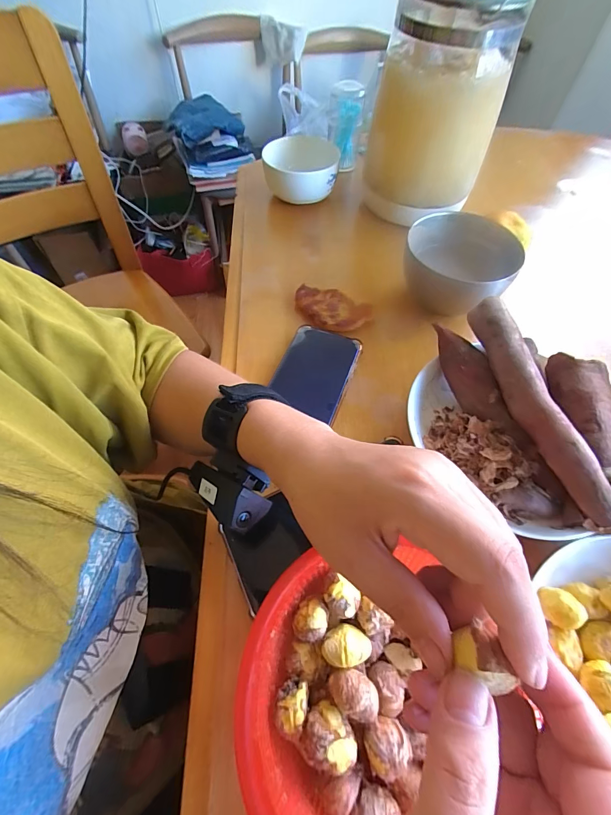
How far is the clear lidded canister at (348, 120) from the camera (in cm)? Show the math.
Edge pixels: (349, 79), (339, 171)
Actual span ≈ 13.8 cm
Span in pixels = sqrt((349 - 339)^2 + (171 - 79)^2) = 93 px
Focal length ≈ 360 px
Depth = focal length * actual span / span in pixels = 360 * 13.8 / 93 = 53.4 cm
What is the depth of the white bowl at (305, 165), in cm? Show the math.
Edge pixels: (262, 167), (338, 167)
Actual span ≈ 10.8 cm
Span in pixels = 338 - 262 = 76 px
Depth = focal length * actual span / span in pixels = 360 * 10.8 / 76 = 51.2 cm
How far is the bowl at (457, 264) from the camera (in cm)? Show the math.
Edge pixels: (403, 263), (524, 263)
Actual span ≈ 13.1 cm
Span in pixels = 524 - 403 = 121 px
Depth = focal length * actual span / span in pixels = 360 * 13.1 / 121 = 39.0 cm
